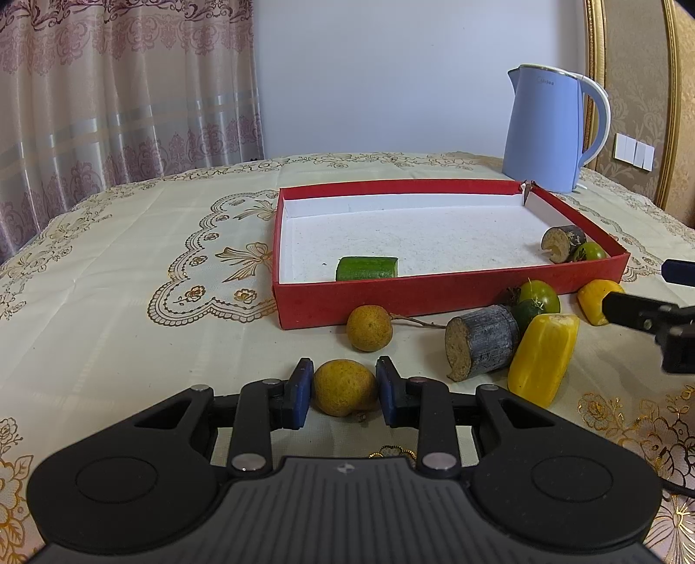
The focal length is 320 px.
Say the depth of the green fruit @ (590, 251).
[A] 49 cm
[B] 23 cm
[B] 23 cm
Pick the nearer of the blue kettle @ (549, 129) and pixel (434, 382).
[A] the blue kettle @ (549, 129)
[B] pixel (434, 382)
[B] pixel (434, 382)
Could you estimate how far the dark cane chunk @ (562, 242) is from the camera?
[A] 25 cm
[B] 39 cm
[A] 25 cm
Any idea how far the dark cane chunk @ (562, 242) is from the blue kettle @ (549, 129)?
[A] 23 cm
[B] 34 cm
[B] 34 cm
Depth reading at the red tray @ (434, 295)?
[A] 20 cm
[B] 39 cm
[A] 20 cm
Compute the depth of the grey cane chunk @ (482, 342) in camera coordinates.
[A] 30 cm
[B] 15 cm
[B] 15 cm
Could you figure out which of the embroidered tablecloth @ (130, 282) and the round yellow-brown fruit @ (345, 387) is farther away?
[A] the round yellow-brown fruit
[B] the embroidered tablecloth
[B] the embroidered tablecloth
